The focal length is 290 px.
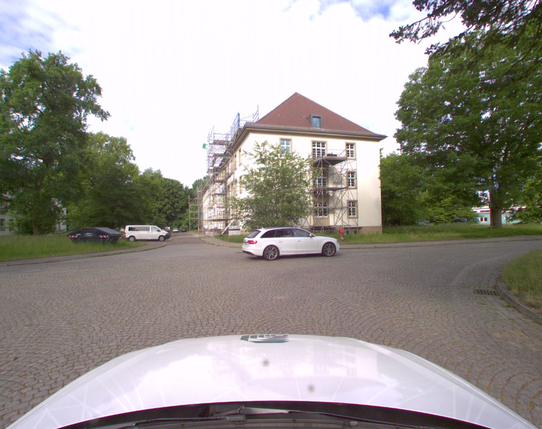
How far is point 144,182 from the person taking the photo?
6127 cm

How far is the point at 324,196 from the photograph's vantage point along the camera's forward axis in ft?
113

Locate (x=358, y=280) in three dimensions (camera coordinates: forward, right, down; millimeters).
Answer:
(7890, 2356, 1764)

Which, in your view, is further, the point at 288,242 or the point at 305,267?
the point at 288,242

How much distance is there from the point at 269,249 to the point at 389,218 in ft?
162

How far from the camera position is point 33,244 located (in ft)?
58.3

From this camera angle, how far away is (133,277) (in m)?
8.58

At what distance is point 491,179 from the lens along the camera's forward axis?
81.6 ft

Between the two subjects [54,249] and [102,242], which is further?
[102,242]

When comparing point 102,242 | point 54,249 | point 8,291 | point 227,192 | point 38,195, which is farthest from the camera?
point 227,192

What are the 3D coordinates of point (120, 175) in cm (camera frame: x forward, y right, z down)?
(4794, -2540, -634)

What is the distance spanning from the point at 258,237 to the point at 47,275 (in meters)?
7.68

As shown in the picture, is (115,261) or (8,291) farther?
(115,261)

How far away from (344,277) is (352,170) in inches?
1153

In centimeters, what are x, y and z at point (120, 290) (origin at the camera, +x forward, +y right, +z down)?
(673, -361, 180)

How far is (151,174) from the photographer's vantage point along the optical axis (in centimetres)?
6215

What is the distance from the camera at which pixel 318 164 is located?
34001 mm

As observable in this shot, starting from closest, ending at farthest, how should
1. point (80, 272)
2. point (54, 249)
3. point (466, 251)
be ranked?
point (80, 272) < point (466, 251) < point (54, 249)

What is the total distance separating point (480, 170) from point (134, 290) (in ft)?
92.0

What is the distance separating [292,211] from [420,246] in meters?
10.5

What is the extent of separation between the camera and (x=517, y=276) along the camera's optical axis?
738 centimetres

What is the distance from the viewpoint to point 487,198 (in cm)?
2861

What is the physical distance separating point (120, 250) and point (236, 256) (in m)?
11.5
